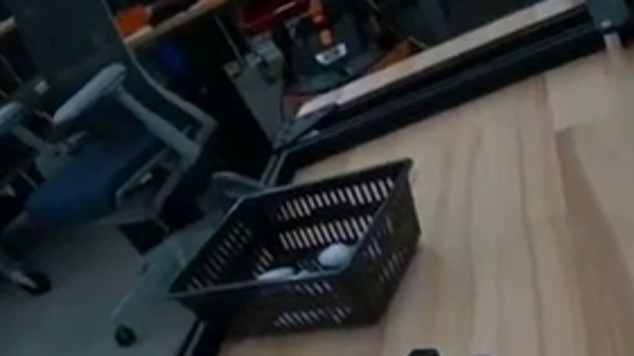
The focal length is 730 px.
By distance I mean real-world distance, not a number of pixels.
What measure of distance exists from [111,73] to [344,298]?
6.300 feet

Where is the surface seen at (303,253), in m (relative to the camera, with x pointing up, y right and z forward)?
(-0.057, -0.009, 0.548)

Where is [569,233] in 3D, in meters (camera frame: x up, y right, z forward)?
(-0.031, 0.147, 0.409)

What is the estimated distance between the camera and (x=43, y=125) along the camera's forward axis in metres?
2.875

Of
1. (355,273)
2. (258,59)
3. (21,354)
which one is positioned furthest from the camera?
(258,59)

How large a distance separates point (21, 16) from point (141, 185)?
637mm

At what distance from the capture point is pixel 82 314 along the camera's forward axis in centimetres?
300.0

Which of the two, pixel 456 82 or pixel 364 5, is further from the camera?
pixel 364 5

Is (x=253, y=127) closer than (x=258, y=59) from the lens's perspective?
Yes

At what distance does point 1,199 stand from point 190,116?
6.044ft

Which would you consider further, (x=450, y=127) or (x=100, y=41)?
(x=100, y=41)

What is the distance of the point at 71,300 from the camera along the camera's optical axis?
3190mm

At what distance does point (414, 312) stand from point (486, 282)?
0.046 m

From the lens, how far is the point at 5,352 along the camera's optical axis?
3.061 metres

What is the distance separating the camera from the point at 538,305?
36.9 centimetres

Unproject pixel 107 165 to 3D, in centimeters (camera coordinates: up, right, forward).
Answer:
(3.0, -64.3, 242.4)

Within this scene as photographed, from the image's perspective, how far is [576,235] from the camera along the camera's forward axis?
1.326 ft

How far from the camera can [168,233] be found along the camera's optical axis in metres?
2.795

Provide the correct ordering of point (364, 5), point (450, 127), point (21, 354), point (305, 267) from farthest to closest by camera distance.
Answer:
point (21, 354)
point (364, 5)
point (450, 127)
point (305, 267)

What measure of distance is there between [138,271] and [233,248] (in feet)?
8.670

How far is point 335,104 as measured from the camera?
76.0 cm

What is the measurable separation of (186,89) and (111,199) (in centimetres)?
85.1

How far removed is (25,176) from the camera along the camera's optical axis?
151.48 inches
